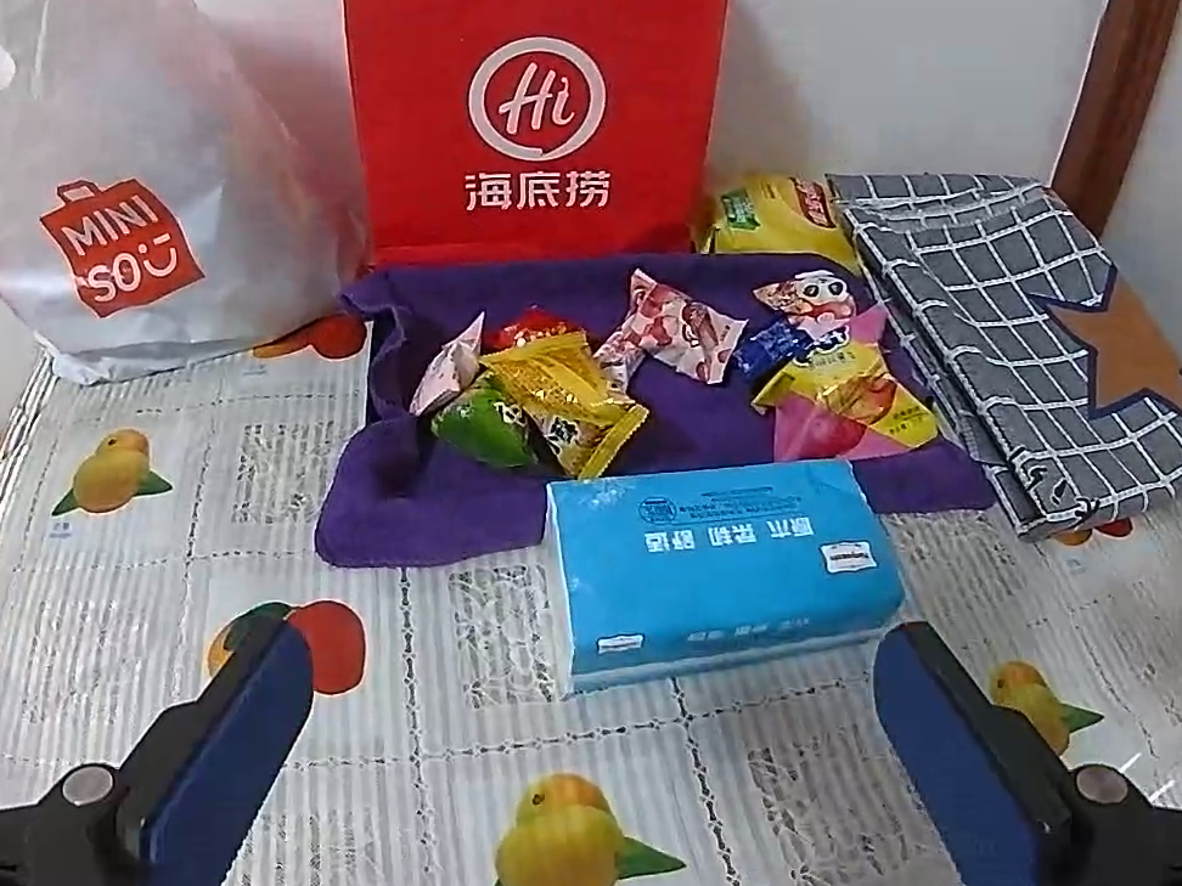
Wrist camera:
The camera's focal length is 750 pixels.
**Question:** If a crop box centered on the blue tissue pack were slid until it was centered on the star, would it slide left or right?
**Answer:** right

**Question:** If the camera image is displayed rotated a half-turn, which side, left or right, would the blue tissue pack be on relative to the star?
**Answer:** right

**Question:** Were both items moved onto the same ray from the camera without changing their distances, which would be the occluded one, the star or the blue tissue pack?
**Answer:** the star

